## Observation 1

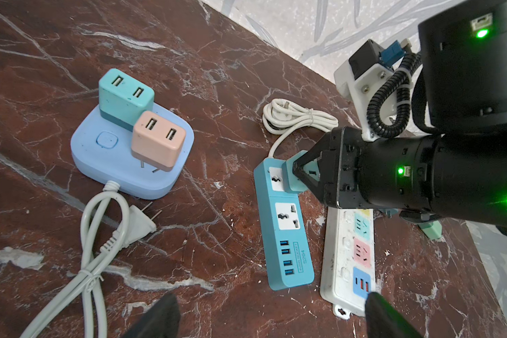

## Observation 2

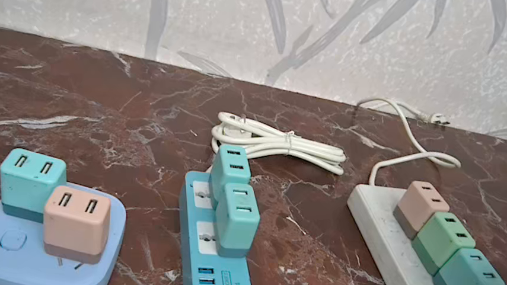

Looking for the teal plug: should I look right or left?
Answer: left
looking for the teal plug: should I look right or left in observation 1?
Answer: left
